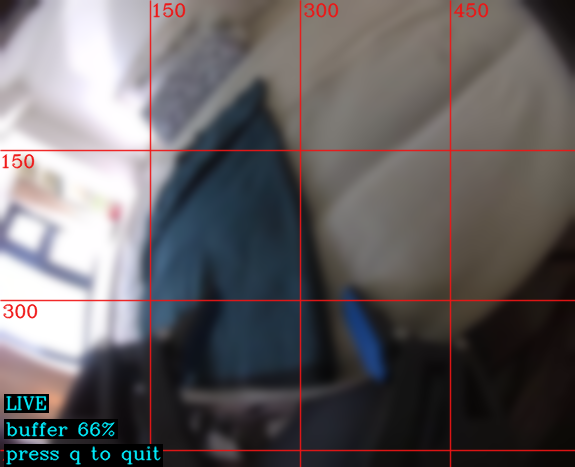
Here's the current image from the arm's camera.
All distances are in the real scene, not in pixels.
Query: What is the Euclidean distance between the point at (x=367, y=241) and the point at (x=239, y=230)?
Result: roughly 16.4 centimeters
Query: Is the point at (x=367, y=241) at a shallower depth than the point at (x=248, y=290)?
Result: yep
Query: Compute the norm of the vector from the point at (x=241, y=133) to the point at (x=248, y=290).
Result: roughly 28.5 centimeters
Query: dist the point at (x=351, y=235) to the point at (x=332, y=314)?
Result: roughly 6.5 centimeters
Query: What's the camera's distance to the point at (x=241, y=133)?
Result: roughly 37.0 centimeters
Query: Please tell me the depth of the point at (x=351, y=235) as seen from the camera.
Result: roughly 17.3 centimeters
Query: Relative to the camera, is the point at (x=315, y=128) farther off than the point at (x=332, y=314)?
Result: yep
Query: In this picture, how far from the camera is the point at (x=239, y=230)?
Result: roughly 27.3 centimeters
